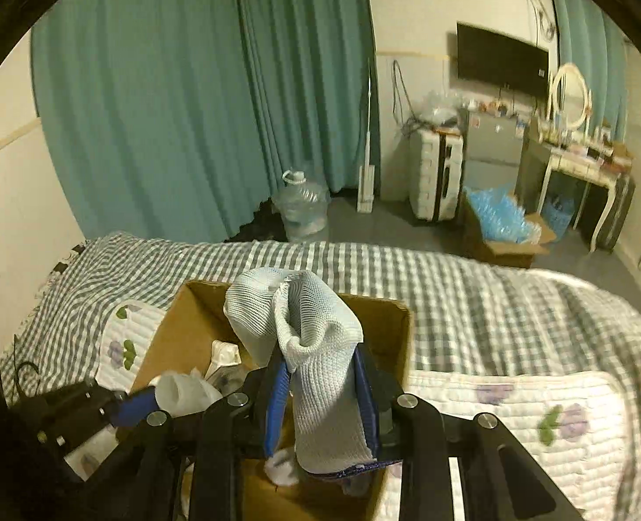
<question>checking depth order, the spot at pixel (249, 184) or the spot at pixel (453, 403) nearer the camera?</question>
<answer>The spot at pixel (453, 403) is closer to the camera.</answer>
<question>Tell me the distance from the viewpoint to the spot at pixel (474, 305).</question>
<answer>It's about 32.9 centimetres away.</answer>
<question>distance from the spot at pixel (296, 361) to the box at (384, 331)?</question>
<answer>approx 13.9 centimetres</answer>
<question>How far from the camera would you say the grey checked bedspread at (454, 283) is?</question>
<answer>36.3 centimetres or so.</answer>
